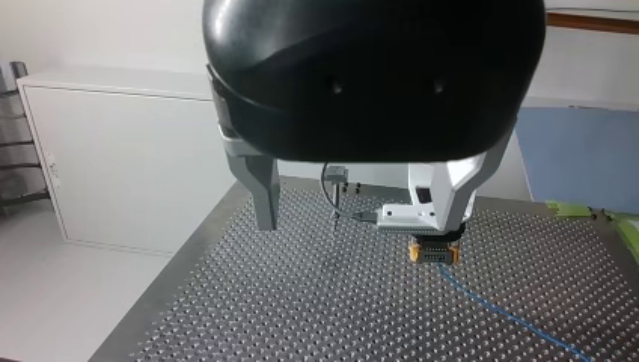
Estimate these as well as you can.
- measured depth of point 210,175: 1.7 m
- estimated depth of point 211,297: 0.7 m
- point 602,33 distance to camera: 1.4 m
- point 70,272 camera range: 1.8 m
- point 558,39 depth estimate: 1.5 m
